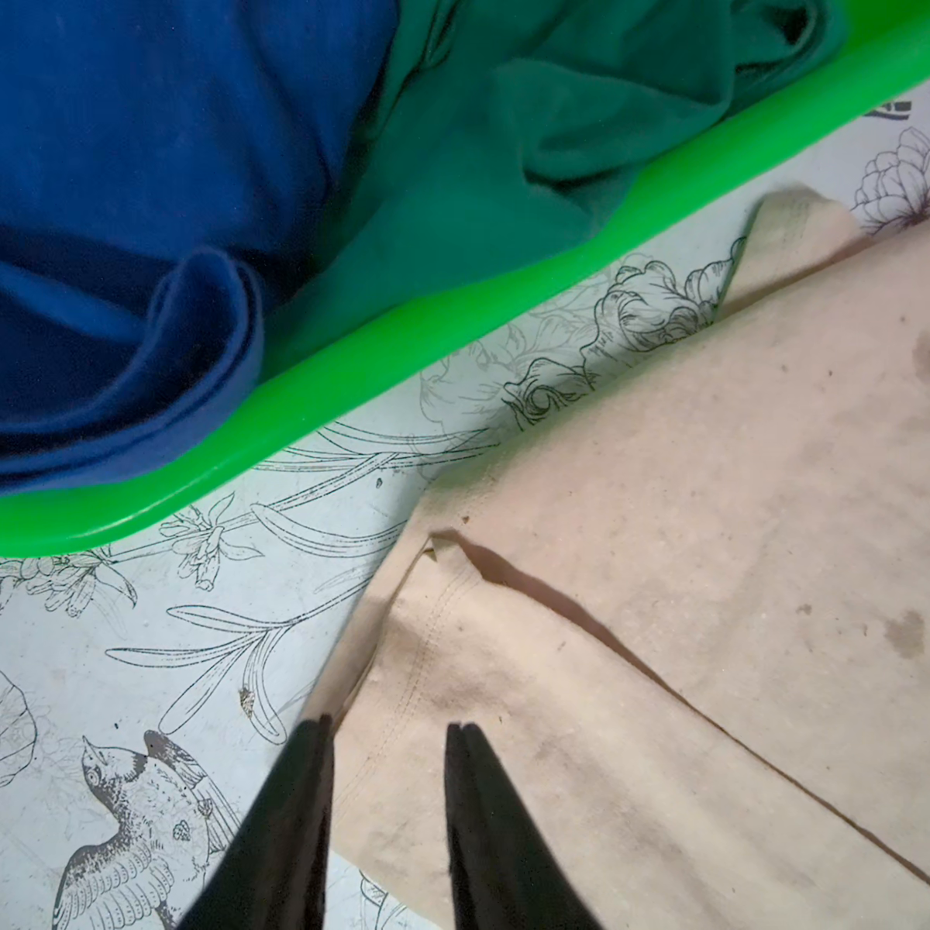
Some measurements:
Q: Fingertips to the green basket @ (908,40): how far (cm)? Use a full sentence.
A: Measured from the fingertips, the green basket is 22.1 centimetres away.
